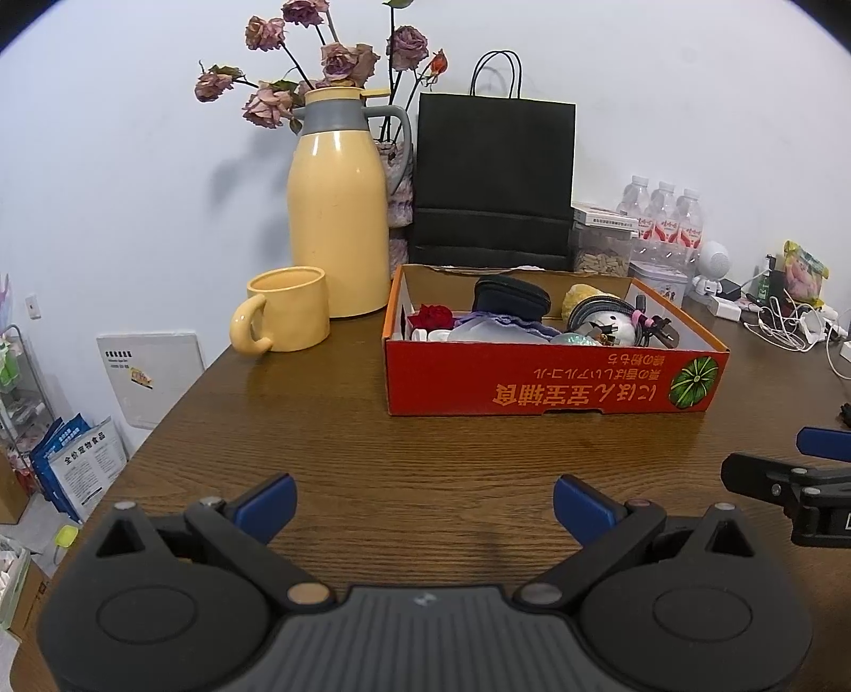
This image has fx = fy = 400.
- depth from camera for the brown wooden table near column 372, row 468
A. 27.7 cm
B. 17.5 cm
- A
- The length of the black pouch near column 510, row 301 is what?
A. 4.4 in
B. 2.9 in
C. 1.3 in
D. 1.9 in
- B
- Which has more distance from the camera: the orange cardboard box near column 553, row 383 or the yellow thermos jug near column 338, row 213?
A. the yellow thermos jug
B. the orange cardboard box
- A
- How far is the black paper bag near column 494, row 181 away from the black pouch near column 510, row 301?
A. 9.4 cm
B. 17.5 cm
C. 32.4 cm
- C
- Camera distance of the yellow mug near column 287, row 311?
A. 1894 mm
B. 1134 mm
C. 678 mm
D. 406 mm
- D
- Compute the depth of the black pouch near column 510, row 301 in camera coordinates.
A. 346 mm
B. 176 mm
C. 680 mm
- A
